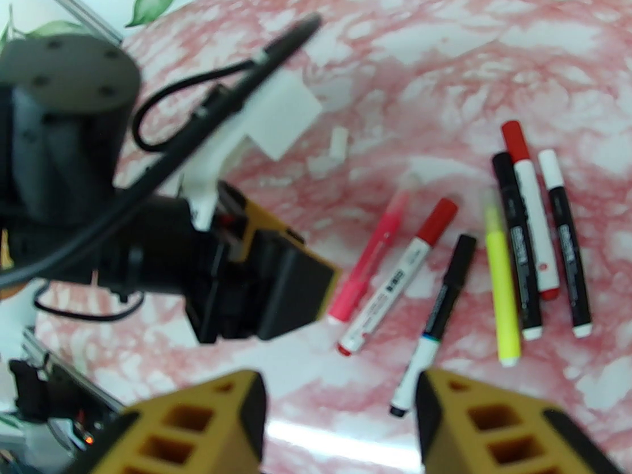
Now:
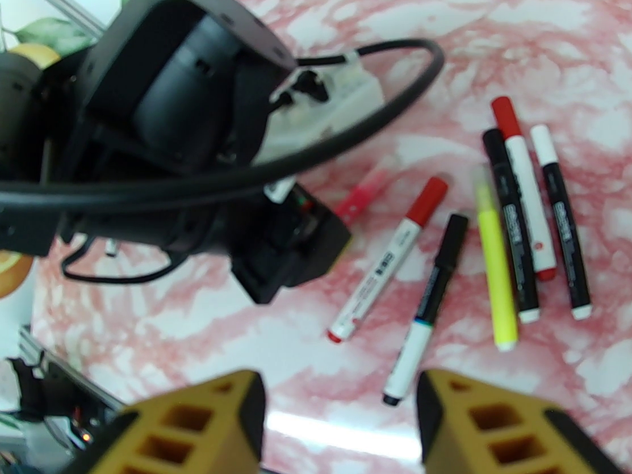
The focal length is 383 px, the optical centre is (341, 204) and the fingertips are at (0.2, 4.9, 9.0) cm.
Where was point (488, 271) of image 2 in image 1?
[494, 290]
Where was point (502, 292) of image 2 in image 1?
[507, 310]
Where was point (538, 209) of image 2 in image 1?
[544, 231]
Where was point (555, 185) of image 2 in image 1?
[561, 208]
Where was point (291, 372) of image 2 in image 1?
[299, 383]
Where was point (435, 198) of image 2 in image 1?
[445, 218]
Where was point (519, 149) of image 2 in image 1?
[527, 172]
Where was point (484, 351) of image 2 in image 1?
[488, 366]
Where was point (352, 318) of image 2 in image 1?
[362, 333]
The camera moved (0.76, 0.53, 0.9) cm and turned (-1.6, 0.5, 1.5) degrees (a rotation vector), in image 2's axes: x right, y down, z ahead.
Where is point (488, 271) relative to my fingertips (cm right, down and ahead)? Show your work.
Match in image 1: (494, 290)
Lens distortion: small
Corrected for the turn = (494, 290) rotated by (1.6, -0.5, -1.5) degrees = (491, 275)
Disparity in y = 275 - 271 = 4 px, too small to triangulate
Depth by eye ≈ 24.4 cm
Right of the camera ≈ 10.1 cm
Down from the camera ≈ 4.6 cm
From the fingertips = (right, down, depth) - fingertips = (10.1, 4.6, 24.4) - (0.2, 4.9, 9.0) = (9.9, -0.3, 15.4) cm
Between the fingers? no
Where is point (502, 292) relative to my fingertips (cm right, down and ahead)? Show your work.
Match in image 1: (507, 310)
Lens distortion: small
Corrected for the turn = (507, 310) rotated by (1.6, -0.5, -1.5) degrees = (504, 294)
Disparity in x = 504 - 502 = 2 px, too small to triangulate
Depth by eye ≈ 23.1 cm
Right of the camera ≈ 10.7 cm
Down from the camera ≈ 5.9 cm
From the fingertips = (right, down, depth) - fingertips = (10.7, 5.9, 23.1) - (0.2, 4.9, 9.0) = (10.5, 1.0, 14.1) cm
Between the fingers? no
